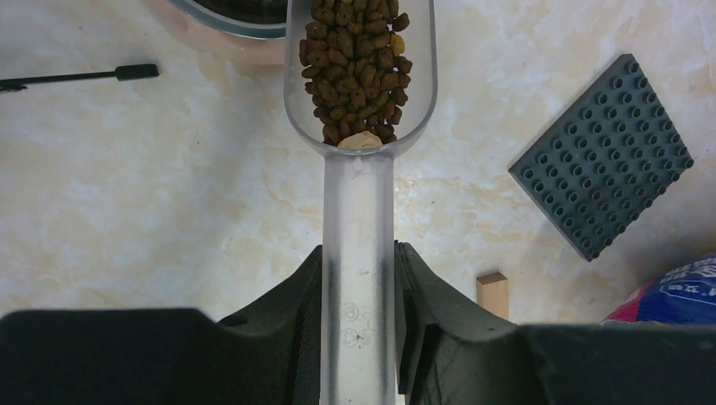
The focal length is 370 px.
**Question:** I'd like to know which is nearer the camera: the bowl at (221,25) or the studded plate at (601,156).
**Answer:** Looking at the bowl at (221,25) and the studded plate at (601,156), what sits nearer the lens is the bowl.

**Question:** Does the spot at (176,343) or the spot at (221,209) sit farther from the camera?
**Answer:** Between the spot at (176,343) and the spot at (221,209), the object deeper in the scene is the spot at (221,209).

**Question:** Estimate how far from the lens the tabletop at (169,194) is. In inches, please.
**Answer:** Along the camera's viewing axis, the tabletop at (169,194) is 9.8 inches out.

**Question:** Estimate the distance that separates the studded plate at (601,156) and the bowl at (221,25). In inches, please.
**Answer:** The bowl at (221,25) lies at a distance from the studded plate at (601,156) of about 11.8 inches.

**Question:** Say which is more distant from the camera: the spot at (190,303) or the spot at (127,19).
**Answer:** From the camera's viewpoint, the farther of the spot at (190,303) and the spot at (127,19) is the spot at (190,303).

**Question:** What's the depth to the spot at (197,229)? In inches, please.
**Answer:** The depth of the spot at (197,229) is 10.3 inches.

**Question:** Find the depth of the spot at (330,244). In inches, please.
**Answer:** The spot at (330,244) has a depth from the camera of 4.8 inches.

